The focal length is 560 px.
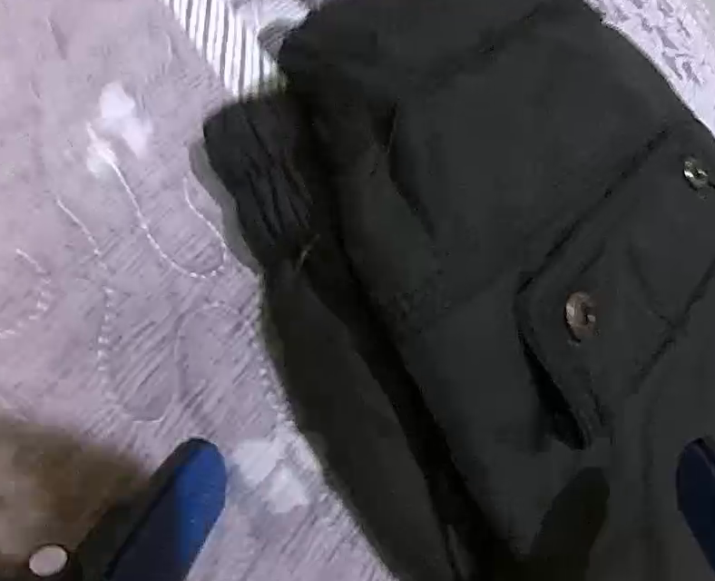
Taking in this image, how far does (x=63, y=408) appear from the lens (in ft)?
0.372

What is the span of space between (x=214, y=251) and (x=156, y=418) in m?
0.045

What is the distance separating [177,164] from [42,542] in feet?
0.330

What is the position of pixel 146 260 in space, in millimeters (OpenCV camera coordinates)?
(-54, -7, 134)

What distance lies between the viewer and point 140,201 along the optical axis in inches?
5.40

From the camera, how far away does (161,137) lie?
0.472 feet

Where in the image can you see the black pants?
(542, 260)

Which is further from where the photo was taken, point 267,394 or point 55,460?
point 267,394

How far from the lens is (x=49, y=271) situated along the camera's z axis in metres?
0.121

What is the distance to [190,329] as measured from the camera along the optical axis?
13.4 centimetres

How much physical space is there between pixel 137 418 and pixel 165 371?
0.013 meters

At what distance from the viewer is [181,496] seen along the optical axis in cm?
9.5

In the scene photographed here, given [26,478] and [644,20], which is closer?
[26,478]

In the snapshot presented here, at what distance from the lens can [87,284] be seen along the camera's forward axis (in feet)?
0.410

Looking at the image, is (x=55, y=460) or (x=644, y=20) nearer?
(x=55, y=460)

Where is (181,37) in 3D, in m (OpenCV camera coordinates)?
(-0.057, -0.077, 0.154)

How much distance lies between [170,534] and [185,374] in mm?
47

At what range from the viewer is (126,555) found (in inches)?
2.93
